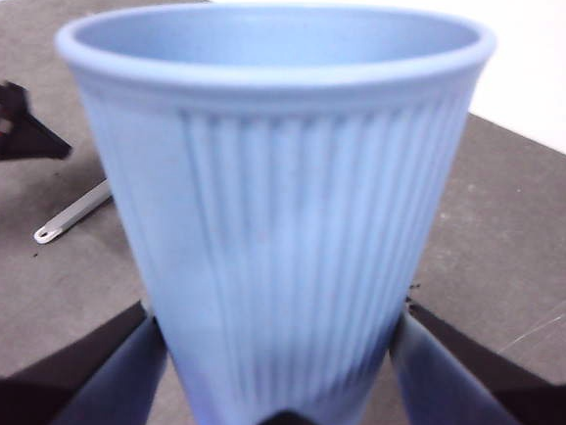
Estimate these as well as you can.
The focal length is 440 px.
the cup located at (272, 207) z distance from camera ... 2.5 in
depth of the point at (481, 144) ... 27.9 in
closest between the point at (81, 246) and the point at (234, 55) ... the point at (234, 55)
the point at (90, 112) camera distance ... 2.7 in
